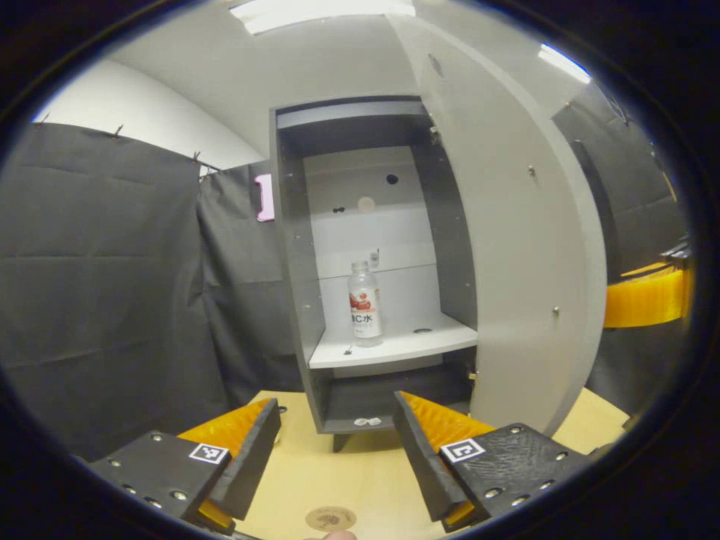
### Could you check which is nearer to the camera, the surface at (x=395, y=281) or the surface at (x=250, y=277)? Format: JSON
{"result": "surface at (x=395, y=281)"}

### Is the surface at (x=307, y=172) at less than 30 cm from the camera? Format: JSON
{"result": false}

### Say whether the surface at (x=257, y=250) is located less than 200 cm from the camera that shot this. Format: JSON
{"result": true}

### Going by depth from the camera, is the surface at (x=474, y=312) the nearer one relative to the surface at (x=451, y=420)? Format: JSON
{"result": false}

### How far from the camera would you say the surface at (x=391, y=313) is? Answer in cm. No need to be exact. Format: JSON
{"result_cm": 78}

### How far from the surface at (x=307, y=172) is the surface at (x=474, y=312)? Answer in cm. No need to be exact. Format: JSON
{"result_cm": 72}

